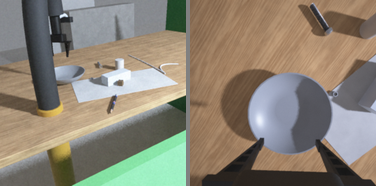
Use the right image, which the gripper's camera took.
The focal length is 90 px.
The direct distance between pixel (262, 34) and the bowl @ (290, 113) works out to 0.21 m.
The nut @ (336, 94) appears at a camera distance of 0.23 m.
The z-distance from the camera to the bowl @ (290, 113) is 0.25 m.
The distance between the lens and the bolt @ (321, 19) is 0.21 m.
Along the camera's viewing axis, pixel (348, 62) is 0.22 m out.
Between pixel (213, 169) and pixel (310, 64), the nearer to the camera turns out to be pixel (310, 64).
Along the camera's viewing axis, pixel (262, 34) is 0.23 m out.
